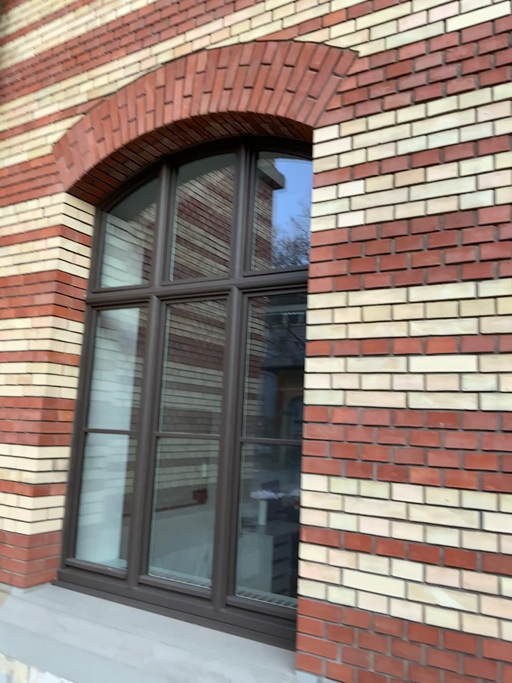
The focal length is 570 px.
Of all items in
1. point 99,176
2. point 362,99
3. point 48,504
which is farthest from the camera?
point 99,176

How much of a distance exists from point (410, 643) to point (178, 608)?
1.23 m

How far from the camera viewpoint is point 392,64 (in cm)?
247

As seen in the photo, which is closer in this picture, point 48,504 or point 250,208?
point 250,208

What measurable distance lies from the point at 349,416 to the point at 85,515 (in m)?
2.23

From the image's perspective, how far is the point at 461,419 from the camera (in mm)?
2098

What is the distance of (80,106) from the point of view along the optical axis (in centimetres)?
353

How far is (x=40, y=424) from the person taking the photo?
10.9 ft

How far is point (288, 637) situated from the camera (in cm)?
251

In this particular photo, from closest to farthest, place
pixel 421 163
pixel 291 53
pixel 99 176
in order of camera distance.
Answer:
pixel 421 163 → pixel 291 53 → pixel 99 176

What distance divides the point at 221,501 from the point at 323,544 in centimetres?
73

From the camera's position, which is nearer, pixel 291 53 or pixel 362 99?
pixel 362 99

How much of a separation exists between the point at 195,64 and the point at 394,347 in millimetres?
1939

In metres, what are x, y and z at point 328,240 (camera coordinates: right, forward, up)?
(0.32, 2.50, 0.41)

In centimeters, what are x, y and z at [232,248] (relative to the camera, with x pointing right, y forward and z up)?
(-12, 302, 46)

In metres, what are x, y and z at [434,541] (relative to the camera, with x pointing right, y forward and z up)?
(0.66, 2.08, -0.76)

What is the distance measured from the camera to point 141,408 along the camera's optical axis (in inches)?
127

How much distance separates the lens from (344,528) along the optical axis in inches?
88.9

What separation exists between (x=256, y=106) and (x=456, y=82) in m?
0.97

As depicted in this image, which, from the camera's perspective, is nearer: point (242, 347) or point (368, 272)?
point (368, 272)

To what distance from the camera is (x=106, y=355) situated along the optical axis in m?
3.90

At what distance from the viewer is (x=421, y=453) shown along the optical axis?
7.07 ft

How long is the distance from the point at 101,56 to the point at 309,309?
7.31ft
